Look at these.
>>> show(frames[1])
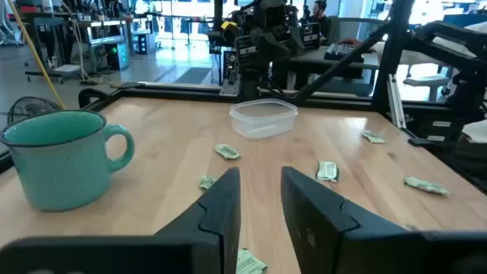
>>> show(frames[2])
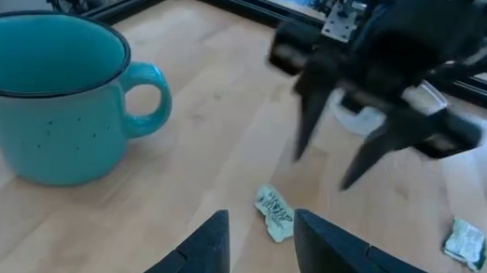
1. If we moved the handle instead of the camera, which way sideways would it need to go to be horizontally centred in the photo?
right
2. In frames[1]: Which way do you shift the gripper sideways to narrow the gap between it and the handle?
left
